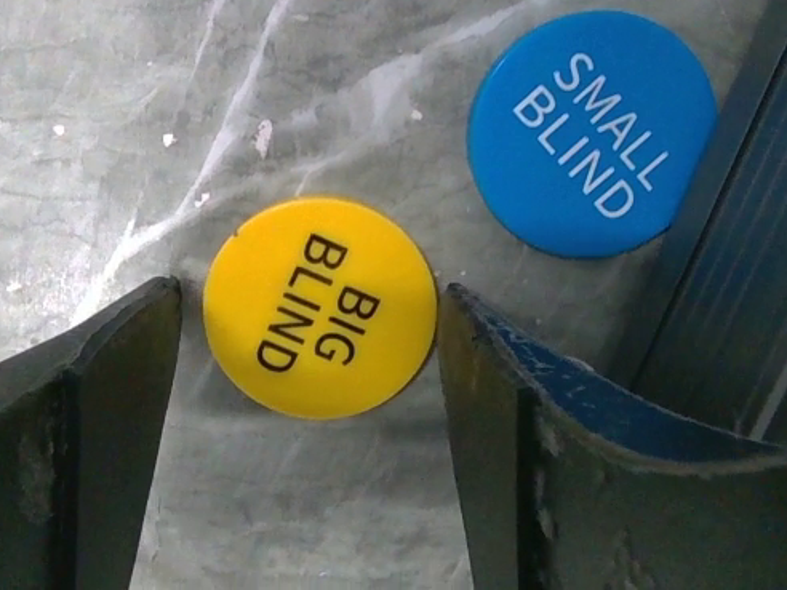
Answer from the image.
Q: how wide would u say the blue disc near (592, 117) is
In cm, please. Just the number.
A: 5
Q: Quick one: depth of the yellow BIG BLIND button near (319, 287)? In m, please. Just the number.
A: 0.15
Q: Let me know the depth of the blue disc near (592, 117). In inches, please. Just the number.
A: 5
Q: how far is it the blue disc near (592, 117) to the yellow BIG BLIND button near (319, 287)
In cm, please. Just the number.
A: 7
